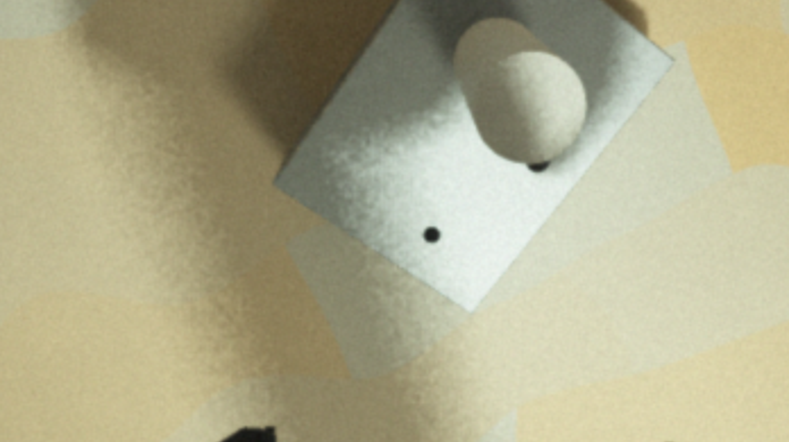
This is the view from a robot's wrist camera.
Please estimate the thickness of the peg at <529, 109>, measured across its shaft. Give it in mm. Roughly 20 millimetres.
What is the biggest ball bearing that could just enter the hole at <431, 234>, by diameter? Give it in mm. Roughly 4 millimetres.
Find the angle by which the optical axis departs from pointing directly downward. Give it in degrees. Roughly 19°.
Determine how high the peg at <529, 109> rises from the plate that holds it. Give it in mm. Roughly 51 millimetres.
